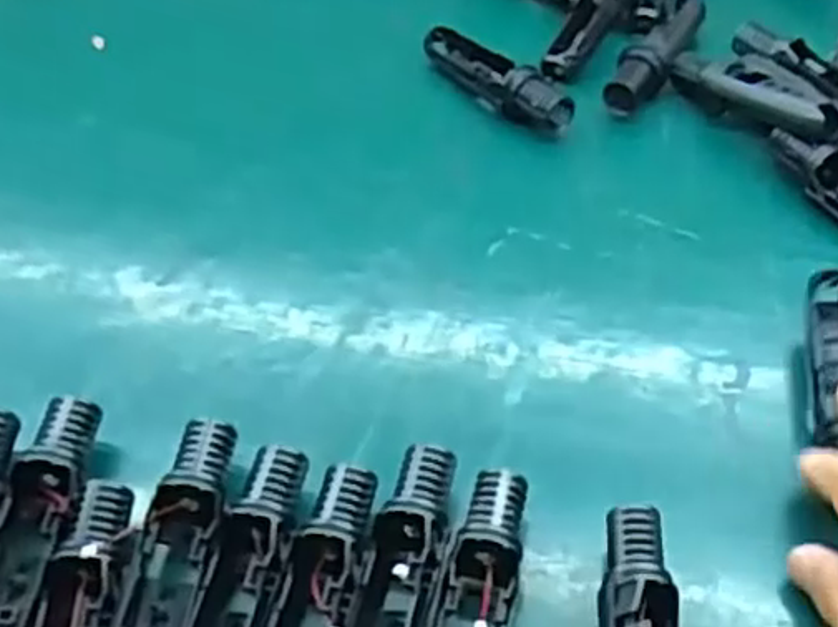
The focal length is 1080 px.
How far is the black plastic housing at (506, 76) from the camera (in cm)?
67.6
